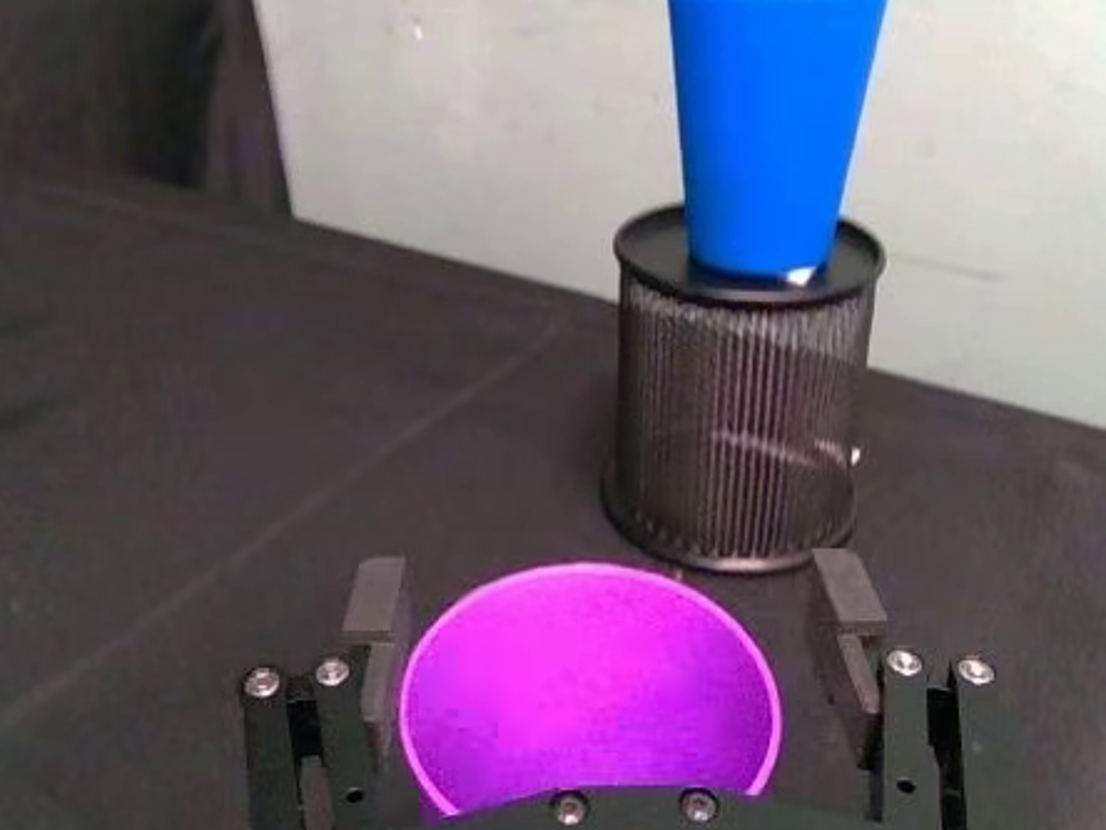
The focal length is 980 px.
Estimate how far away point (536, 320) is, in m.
0.49
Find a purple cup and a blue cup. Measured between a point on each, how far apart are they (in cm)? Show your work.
Purple cup: at (569, 674), depth ~ 19.7 cm
Blue cup: at (773, 56), depth ~ 26.3 cm
Offset across the image ~ 15.0 cm
Depth offset = 26.3 - 19.7 = 6.6 cm
Distance = sqrt(offset across the image**2 + depth offset**2) = sqrt(15.0**2 + 6.6**2) = 16.4 cm
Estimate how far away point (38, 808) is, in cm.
23.6
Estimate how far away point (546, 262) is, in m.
0.90
